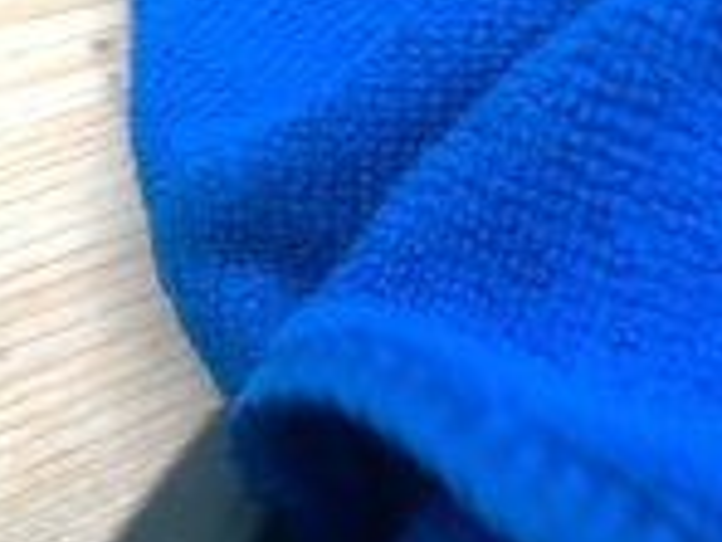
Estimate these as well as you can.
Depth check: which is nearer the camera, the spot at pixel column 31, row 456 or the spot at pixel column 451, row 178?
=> the spot at pixel column 451, row 178
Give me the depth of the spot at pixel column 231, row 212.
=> 3.8 inches from the camera.
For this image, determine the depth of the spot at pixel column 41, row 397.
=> Looks like 4.8 inches.
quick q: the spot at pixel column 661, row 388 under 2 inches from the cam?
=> no
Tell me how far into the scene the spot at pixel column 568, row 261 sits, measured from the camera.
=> It's 2.9 inches away.
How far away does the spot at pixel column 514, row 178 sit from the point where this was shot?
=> Estimated at 3.0 inches.
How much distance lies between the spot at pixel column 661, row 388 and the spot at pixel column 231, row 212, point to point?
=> Best guess: 1.7 inches.
